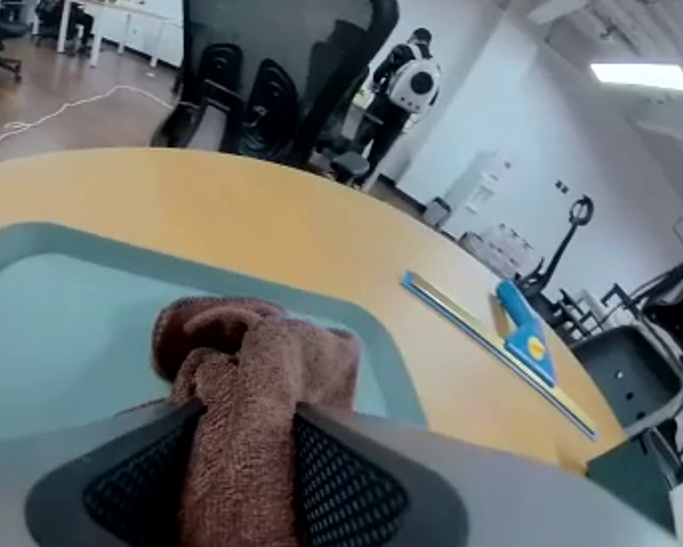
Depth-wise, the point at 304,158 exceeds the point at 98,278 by 22.7 in.
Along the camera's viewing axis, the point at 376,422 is 3.5 in out.
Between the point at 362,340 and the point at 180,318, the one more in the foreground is the point at 180,318.
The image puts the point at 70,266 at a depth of 4.4 in.
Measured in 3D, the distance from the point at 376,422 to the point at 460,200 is 156.7 in.
